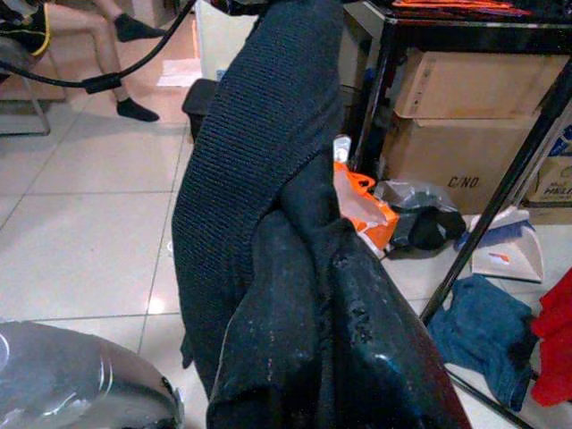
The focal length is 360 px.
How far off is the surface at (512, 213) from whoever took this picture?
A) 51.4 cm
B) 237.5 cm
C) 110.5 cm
C

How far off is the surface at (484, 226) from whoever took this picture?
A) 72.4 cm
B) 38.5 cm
A

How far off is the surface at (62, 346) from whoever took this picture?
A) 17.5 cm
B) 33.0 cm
B

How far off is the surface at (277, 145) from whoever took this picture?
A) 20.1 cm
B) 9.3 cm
B

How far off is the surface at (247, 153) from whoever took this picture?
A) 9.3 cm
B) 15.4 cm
A

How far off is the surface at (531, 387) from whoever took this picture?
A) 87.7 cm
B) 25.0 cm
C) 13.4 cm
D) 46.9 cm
A

